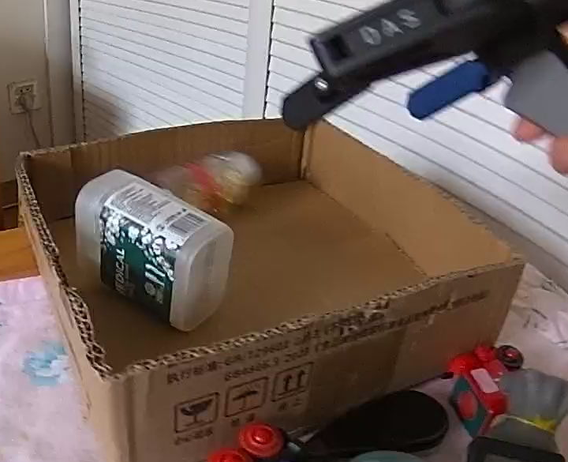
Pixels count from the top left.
How far is pixel 513,54 from me, looking through this camera?
Answer: 0.230 metres
Which lies at a shorter distance from the camera: pixel 226,308 or pixel 551,245?
Answer: pixel 226,308
ok so pixel 454,208 and pixel 446,136, which one is further away from the camera in this shot
Answer: pixel 446,136
Judging from the image, how far is pixel 140,221 from pixel 513,54?
Answer: 0.202 metres
Distance of pixel 140,221 from the lens?
Answer: 0.302 metres
